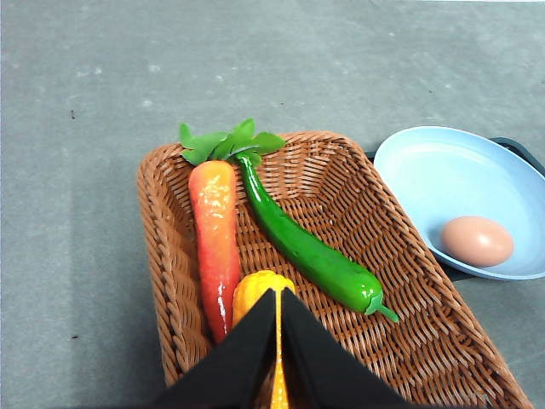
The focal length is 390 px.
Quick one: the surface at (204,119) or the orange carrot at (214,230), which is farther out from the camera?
the surface at (204,119)
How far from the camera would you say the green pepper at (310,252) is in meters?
0.306 meters
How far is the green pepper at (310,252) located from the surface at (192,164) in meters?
0.118 meters
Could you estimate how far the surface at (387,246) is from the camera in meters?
0.314 meters
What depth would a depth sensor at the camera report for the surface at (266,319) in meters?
0.101 meters
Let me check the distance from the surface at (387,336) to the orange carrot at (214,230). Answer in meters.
0.155 meters
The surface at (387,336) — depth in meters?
0.298 meters
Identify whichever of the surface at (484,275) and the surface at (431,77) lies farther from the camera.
the surface at (431,77)
